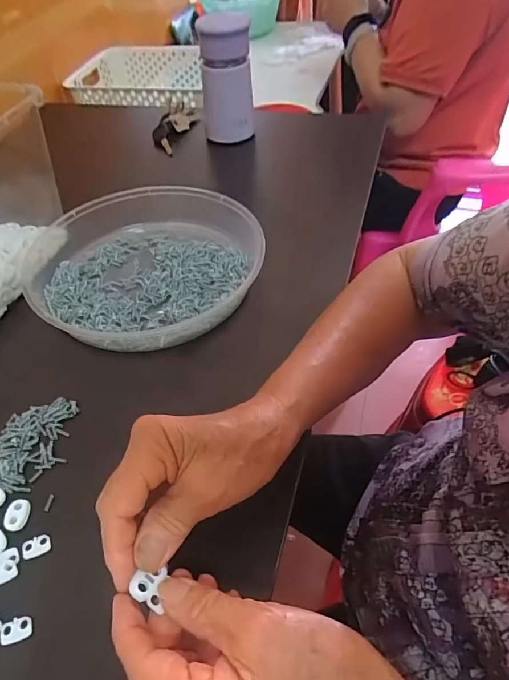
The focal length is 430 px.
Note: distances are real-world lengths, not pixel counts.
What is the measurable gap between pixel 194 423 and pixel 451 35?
0.888 meters

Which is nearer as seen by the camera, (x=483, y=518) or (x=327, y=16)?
(x=483, y=518)

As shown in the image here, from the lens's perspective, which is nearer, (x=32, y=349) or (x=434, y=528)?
(x=434, y=528)

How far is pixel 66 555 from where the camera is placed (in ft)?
0.865

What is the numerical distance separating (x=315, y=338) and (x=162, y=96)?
0.742 metres

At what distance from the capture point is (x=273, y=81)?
124.2cm

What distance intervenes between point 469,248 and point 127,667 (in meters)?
0.302

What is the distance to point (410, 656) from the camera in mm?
285

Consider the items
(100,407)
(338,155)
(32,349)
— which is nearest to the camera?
(100,407)

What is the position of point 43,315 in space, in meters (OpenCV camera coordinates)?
(-0.188, -0.018, 0.377)

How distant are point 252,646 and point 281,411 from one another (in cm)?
11.6

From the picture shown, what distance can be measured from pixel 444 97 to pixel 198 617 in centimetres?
96.3

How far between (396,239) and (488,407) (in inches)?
32.92

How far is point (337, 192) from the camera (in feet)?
2.788

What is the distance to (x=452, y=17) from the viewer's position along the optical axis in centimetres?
82.0

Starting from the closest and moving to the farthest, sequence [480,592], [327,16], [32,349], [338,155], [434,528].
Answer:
1. [480,592]
2. [434,528]
3. [32,349]
4. [338,155]
5. [327,16]

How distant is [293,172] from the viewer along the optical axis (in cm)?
79.0

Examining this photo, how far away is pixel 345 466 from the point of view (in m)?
0.569

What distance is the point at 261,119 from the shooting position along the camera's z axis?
0.700 meters

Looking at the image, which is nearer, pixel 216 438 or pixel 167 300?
pixel 216 438

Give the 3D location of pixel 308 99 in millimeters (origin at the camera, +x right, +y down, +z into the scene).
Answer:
(135, -613, 1260)

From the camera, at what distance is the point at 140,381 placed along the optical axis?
369 millimetres

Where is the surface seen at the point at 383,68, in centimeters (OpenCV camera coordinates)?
(21.9, -45.6, 84.3)
